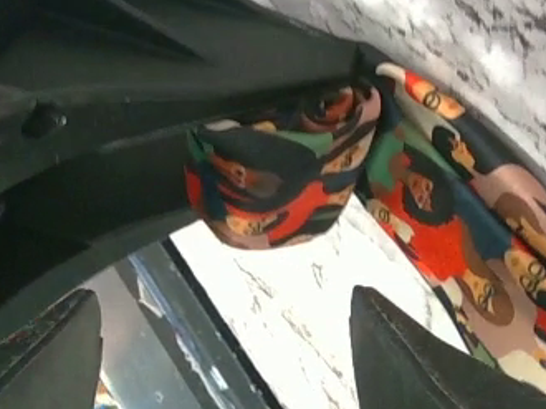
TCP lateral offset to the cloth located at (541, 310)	Right: 0.071 m
